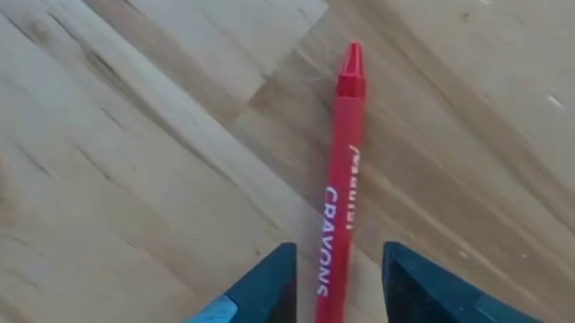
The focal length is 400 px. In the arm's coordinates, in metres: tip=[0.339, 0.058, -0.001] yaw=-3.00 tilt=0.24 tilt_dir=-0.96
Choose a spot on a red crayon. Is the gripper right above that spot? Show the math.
Red crayon: pixel (333, 219)
Spot straight below the gripper: (345, 254)
Gap right in the image ≈ -0.003 m
Gap up in the image ≈ 0.009 m
Image right, in the arm's axes = (cos(yaw), sin(yaw)) = (cos(-3.00), sin(-3.00)) = (-0.990, -0.141)
Image up, in the arm's axes = (-sin(yaw), cos(yaw)) = (0.141, -0.990)
Move = gap right × image right + gap up × image up = -0.003 × (-0.990, -0.141) + 0.009 × (0.141, -0.990) = (0.004, -0.008) m
New position = tip + move = (0.339, 0.058) + (0.004, -0.008) = (0.343, 0.050) m
Distance to move = √(0.004² + (-0.008)²) = 0.009 m
Lined up (within 0.02 m)? 0.009 < 0.02, so yes
